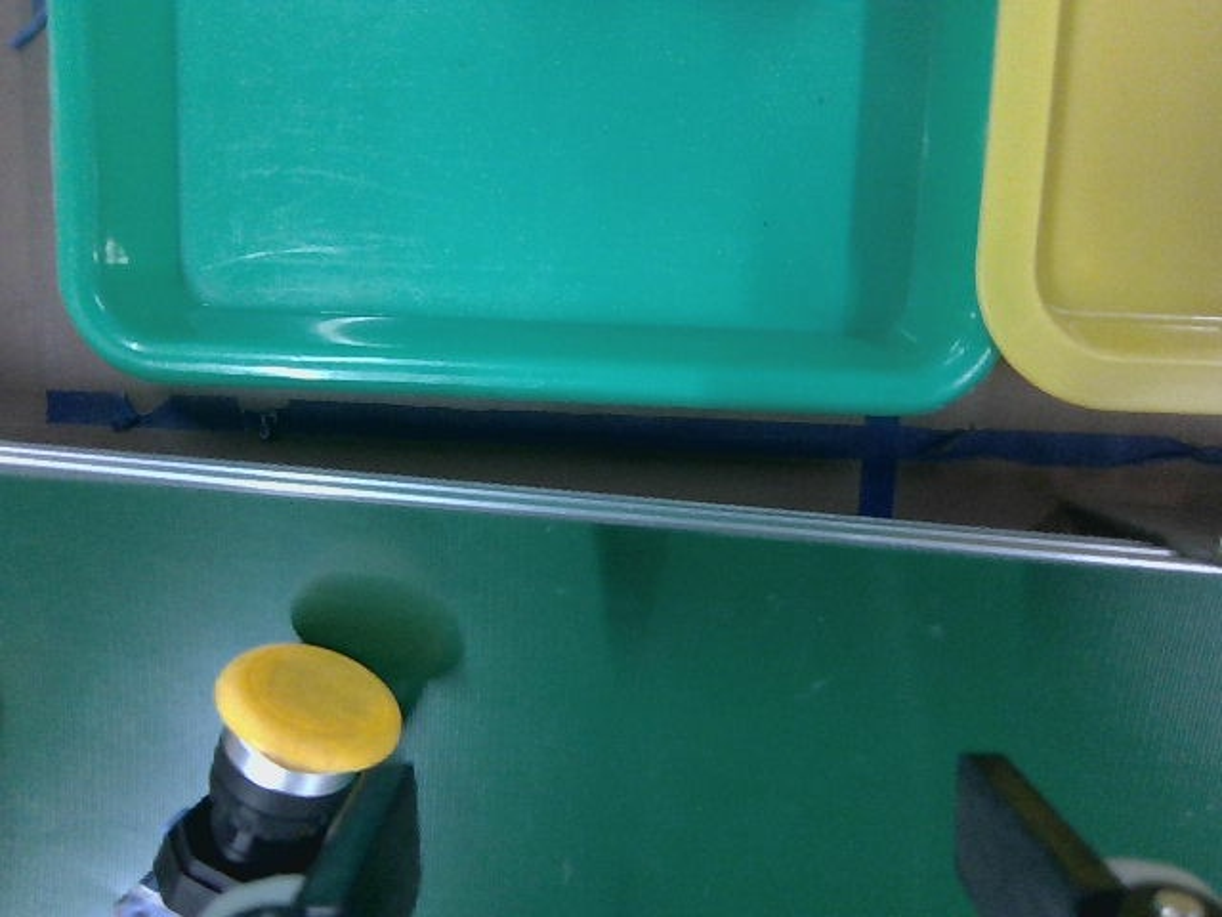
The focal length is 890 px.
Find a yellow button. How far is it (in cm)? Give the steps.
Pixel: (298, 702)
Opposite edges: (218, 708), (398, 708)
Size in the image = 398 - 218 = 180 px
Real size ≈ 3.8 cm
Depth = focal length * real size / size in the image = 890 * 3.8 / 180 = 18.8 cm
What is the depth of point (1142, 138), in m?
0.239
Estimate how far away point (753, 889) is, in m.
0.202
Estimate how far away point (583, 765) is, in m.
0.201
